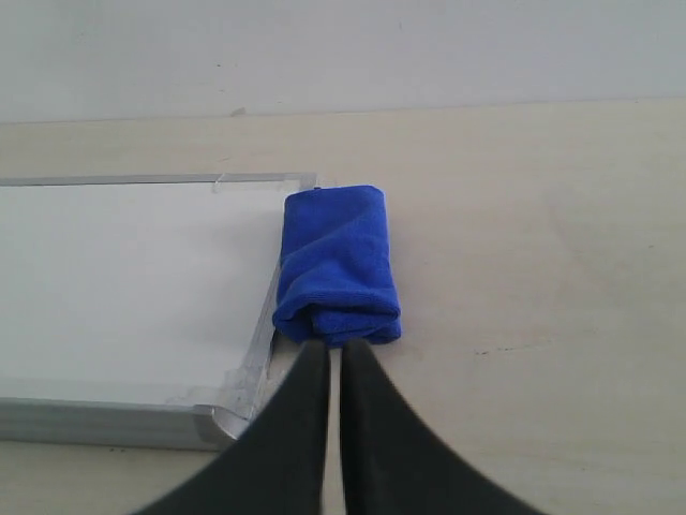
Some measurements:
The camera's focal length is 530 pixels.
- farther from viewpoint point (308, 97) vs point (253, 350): Point (308, 97)
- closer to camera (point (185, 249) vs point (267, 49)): Point (185, 249)
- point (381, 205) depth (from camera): 416 millimeters
